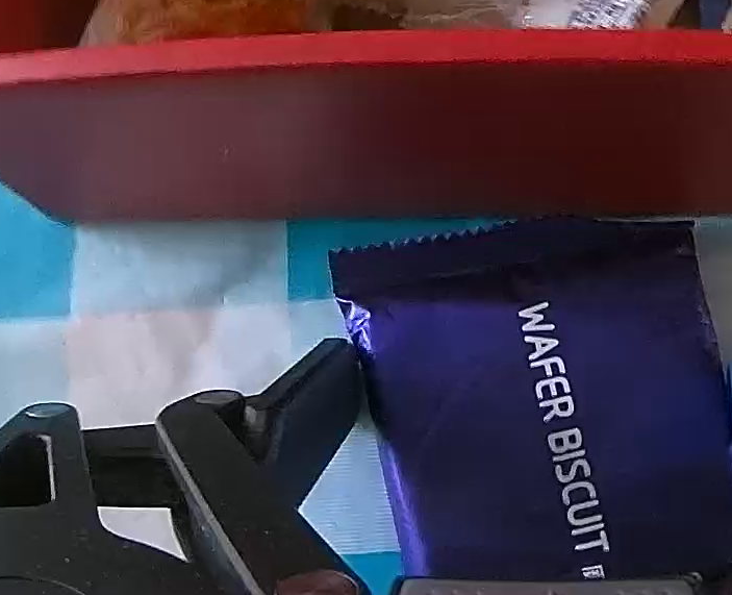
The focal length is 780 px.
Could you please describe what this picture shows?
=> A black gripper is next to a purple wafer biscuit packet on a blue and white checked surface, with a red container holding some items behind it.
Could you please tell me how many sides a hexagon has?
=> A hexagon has six sides.
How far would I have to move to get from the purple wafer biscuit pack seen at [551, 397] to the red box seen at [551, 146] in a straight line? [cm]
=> 4.6cm
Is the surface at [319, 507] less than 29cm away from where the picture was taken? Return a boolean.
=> true
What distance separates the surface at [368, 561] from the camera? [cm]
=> 15.7cm
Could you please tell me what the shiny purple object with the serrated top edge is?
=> It is a packet of wafer biscuit.
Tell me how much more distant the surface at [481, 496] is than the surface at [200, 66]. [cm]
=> 2.5cm
